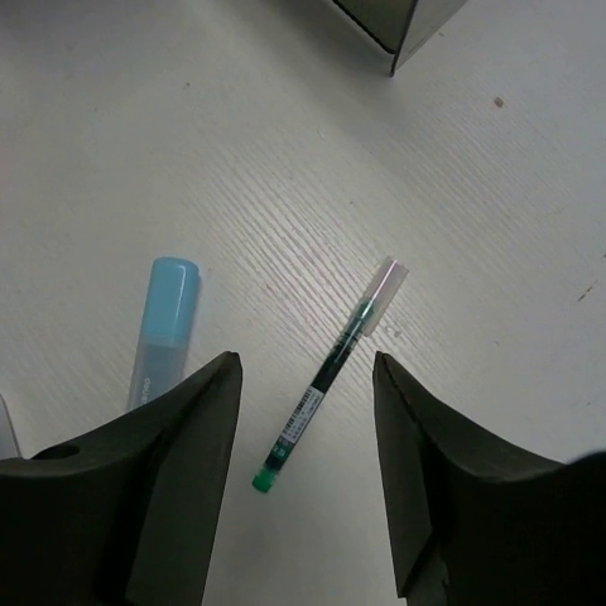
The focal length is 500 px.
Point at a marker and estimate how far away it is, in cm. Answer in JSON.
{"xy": [390, 277], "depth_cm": 27.4}
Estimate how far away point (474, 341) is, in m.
0.278
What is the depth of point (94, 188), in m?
0.272
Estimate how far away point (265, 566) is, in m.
0.251
